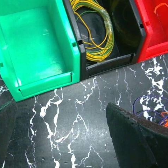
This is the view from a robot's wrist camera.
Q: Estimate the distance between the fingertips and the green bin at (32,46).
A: ~18.8 centimetres
